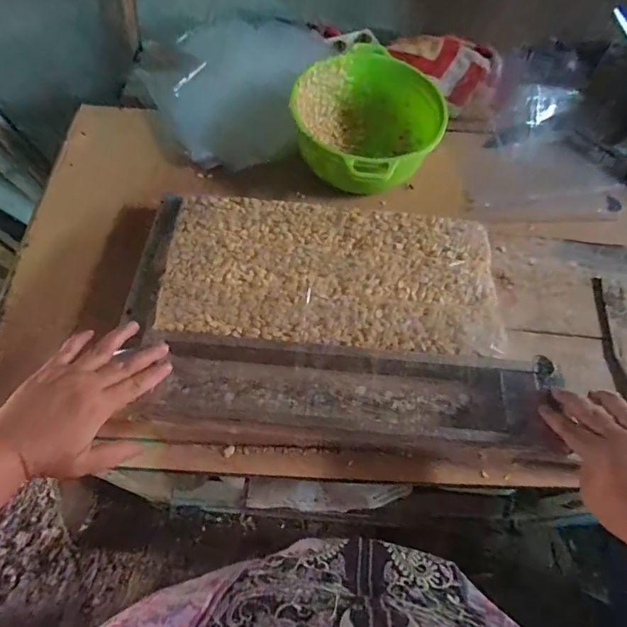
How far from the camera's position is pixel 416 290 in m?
0.499

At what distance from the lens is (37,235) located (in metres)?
0.598

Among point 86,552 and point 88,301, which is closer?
point 88,301

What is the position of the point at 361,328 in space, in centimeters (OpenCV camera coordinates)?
(5.0, 1.6, 47.0)

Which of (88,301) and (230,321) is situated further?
(88,301)

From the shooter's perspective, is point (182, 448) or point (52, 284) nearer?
point (182, 448)

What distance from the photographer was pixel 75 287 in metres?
0.557

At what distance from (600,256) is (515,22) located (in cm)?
46.1

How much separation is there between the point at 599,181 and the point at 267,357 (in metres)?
0.577

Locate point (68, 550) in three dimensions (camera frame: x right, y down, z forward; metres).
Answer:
(-0.643, 0.621, 1.176)

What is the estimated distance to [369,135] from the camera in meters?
0.717

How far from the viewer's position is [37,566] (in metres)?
1.139

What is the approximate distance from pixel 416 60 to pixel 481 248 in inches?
15.90

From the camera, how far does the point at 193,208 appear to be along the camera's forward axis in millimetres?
544

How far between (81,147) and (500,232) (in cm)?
61.1

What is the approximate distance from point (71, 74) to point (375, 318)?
3.269 feet

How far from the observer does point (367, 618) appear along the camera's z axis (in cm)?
20.5

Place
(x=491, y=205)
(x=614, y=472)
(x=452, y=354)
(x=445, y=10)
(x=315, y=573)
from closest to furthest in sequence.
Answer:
(x=315, y=573), (x=614, y=472), (x=452, y=354), (x=491, y=205), (x=445, y=10)

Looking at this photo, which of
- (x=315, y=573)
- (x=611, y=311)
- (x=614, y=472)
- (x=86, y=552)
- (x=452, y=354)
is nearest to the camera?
(x=315, y=573)

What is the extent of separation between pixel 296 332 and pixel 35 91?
980 mm

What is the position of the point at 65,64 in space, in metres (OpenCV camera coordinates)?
(-0.561, -0.564, 1.014)

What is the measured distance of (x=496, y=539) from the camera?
1.189m

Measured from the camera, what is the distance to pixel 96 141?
0.670 meters
